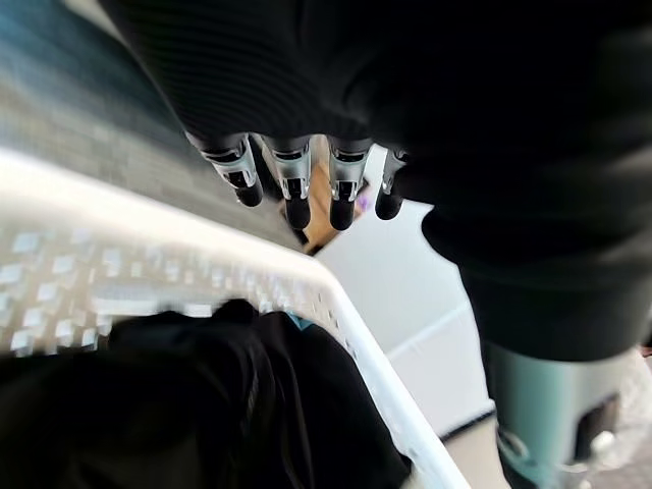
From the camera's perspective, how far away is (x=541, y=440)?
82 mm

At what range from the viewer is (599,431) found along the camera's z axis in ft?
0.265

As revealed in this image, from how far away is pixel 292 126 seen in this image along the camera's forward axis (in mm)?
84

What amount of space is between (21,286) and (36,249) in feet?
0.080

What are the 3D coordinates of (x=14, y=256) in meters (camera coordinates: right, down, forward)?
(-0.170, -0.004, 0.172)

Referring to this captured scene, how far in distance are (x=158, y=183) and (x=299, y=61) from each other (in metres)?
1.047

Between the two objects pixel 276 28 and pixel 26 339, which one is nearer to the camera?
pixel 276 28

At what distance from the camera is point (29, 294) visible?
0.170 metres

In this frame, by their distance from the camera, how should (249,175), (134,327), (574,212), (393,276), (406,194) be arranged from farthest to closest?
1. (393,276)
2. (134,327)
3. (249,175)
4. (406,194)
5. (574,212)

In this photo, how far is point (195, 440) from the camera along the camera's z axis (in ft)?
0.530

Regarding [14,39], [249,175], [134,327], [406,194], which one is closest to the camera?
[406,194]

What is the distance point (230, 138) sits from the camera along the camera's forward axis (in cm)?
9.5

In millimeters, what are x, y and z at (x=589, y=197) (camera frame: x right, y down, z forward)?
(42, -11, 53)

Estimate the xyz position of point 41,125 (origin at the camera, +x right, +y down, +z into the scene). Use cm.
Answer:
(-68.8, -32.6, 75.7)

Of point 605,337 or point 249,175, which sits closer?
point 605,337

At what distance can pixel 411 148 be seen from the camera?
6.4 centimetres

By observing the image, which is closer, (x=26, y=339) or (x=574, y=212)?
(x=574, y=212)

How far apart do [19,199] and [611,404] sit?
0.279 meters

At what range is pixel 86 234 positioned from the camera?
8.09 inches

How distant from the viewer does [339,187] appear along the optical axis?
16.3cm

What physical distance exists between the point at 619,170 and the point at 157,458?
0.644 ft

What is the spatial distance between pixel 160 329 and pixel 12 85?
985 mm

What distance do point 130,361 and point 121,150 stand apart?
0.972 m
